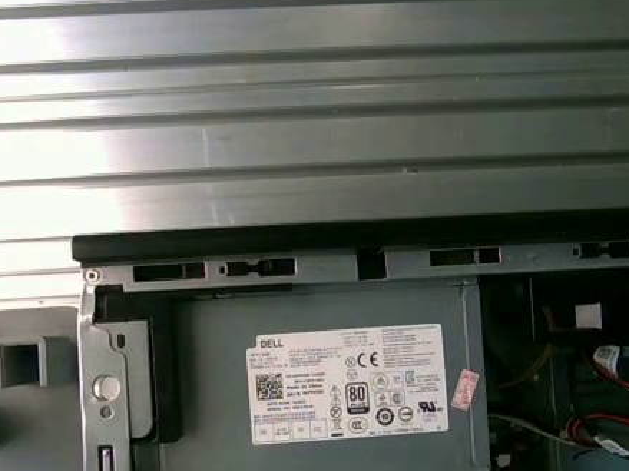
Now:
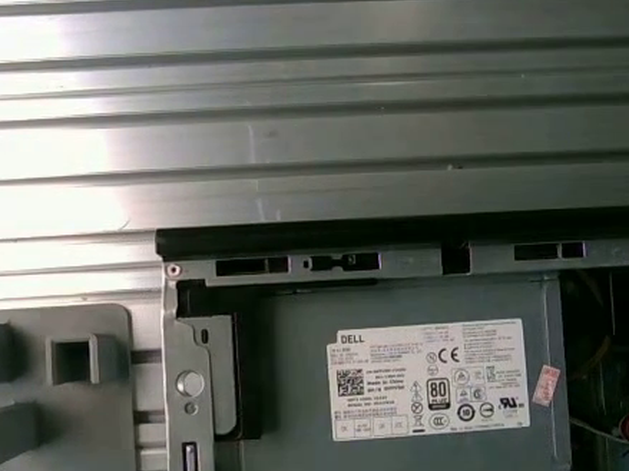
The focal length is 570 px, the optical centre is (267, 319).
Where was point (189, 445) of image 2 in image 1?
[105, 449]
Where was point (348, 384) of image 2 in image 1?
[268, 388]
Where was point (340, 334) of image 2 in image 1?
[259, 338]
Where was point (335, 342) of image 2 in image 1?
[255, 347]
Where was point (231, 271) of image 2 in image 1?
[148, 276]
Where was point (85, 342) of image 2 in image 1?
[34, 345]
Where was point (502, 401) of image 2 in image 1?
[421, 405]
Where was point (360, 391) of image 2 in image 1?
[279, 395]
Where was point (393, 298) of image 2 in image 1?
[312, 303]
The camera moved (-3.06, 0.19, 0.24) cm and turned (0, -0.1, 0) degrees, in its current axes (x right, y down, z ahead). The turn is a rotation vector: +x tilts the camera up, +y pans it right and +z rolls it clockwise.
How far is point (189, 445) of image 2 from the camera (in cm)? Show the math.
In image 1: (105, 449)
Lens distortion: small
With the camera's turn undone = (105, 449) rotated by (0, 0.1, 0) degrees = (106, 449)
Disparity in x = 106 - 189 = -83 px
Pixels from centre = 106 - 267 = -161 px
Depth = (focal length * move right - pixels from centre * move ahead) / disparity = (570 * (-3.06) - (-161) * 0.24) / (-83) = (-1744.2 - (-38.64)) / (-83) = -1705.56 / (-83) = 20.5 cm
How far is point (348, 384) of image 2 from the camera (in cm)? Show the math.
In image 1: (268, 388)
Lens distortion: small
With the camera's turn undone = (268, 388) rotated by (0, 0.1, 0) degrees = (269, 388)
Disparity in x = 269 - 348 = -79 px
Pixels from centre = 269 - 267 = 2 px
Depth = (focal length * move right - pixels from centre * move ahead) / disparity = (570 * (-3.06) - 2 * 0.24) / (-79) = (-1744.2 - 0.48) / (-79) = -1744.68 / (-79) = 22.1 cm
